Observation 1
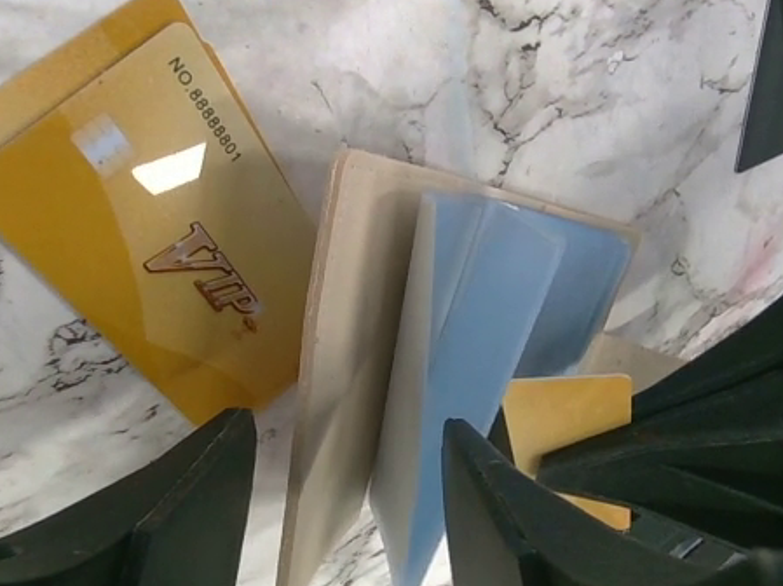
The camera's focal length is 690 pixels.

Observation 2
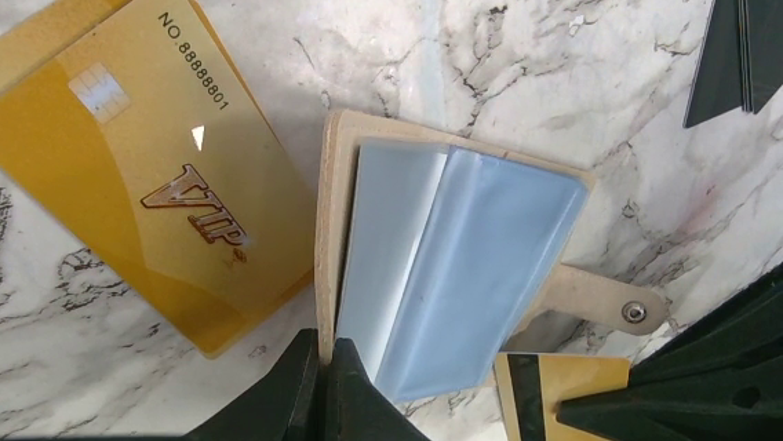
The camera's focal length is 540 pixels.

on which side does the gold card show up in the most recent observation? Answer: Left
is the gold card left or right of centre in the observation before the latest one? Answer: Left
